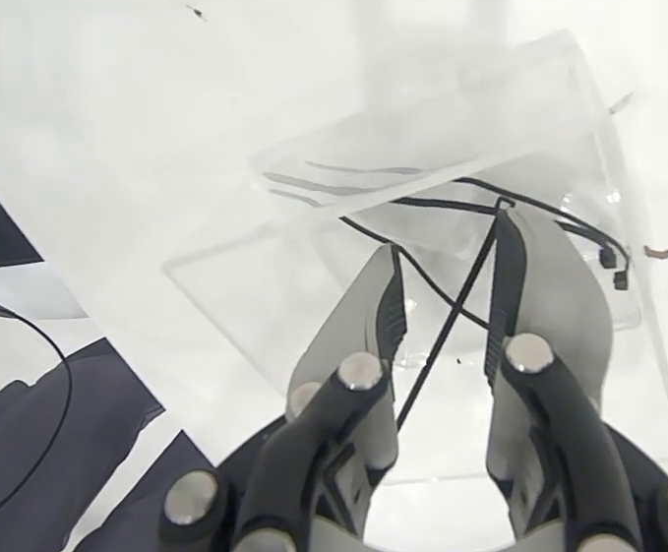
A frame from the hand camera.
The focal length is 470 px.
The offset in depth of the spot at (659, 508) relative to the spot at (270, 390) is -15 centimeters.
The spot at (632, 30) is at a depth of 8 centimeters.
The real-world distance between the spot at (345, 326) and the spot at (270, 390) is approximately 12 centimeters.
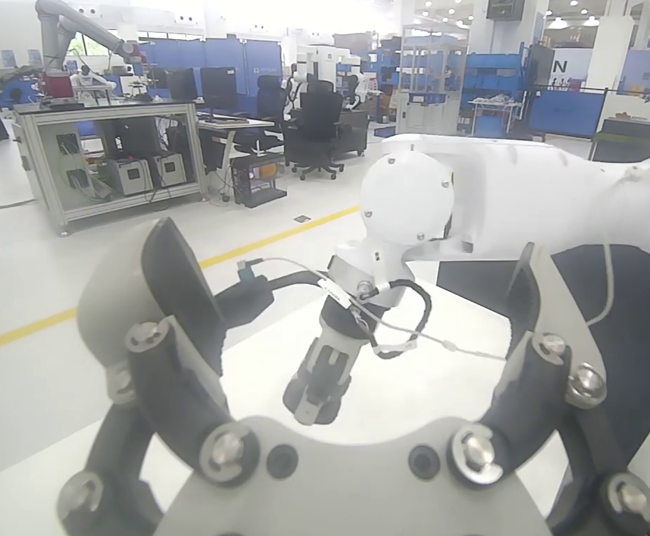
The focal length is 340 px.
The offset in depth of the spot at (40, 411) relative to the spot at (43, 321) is -46 centimeters.
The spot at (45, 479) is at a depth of 51 centimeters.
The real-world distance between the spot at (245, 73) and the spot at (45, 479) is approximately 465 centimeters.
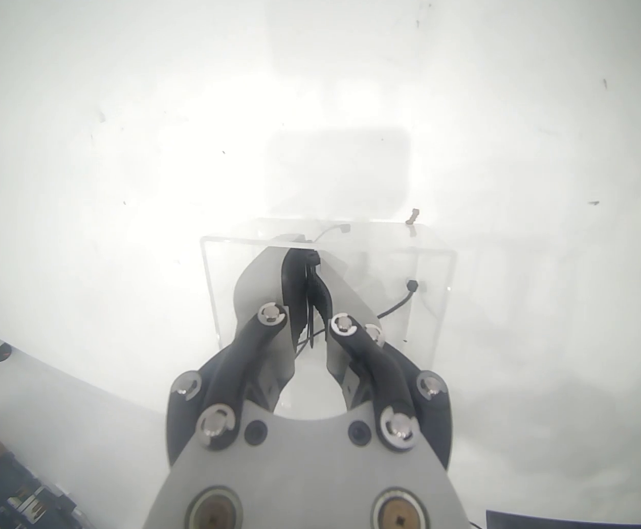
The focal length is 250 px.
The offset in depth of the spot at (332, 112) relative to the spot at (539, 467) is -4 centimeters.
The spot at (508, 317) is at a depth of 12 centimeters.
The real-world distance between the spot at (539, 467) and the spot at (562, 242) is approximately 16 centimeters.
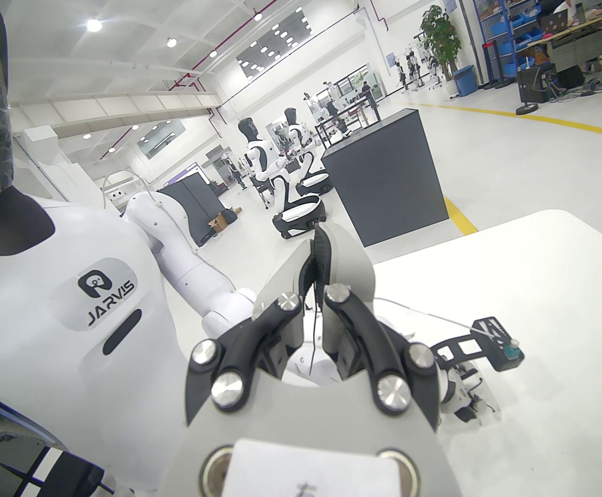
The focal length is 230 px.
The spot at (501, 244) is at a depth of 60 centimeters.
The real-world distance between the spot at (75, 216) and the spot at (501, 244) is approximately 90 centimeters.
